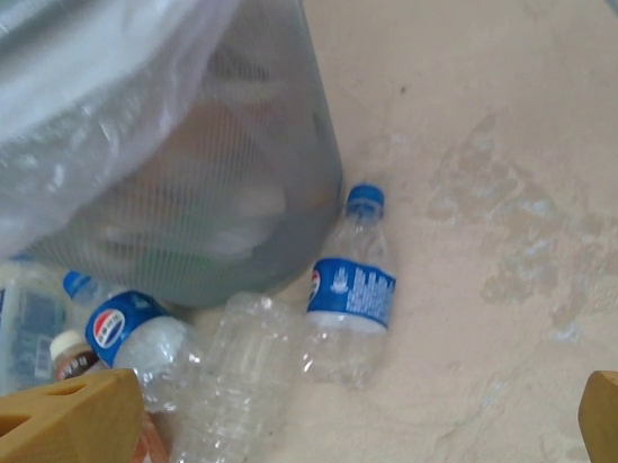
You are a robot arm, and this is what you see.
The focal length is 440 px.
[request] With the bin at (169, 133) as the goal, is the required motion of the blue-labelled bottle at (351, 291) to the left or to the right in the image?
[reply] Left
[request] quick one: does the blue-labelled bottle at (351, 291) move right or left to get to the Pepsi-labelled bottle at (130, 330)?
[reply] Left
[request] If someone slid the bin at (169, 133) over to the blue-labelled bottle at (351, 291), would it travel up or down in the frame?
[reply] Down
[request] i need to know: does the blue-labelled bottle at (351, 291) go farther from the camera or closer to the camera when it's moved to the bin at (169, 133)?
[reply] Closer
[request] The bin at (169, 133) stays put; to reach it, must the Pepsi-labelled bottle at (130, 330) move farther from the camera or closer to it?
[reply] Closer
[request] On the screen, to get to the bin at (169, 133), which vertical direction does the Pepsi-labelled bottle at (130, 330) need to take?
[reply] Up
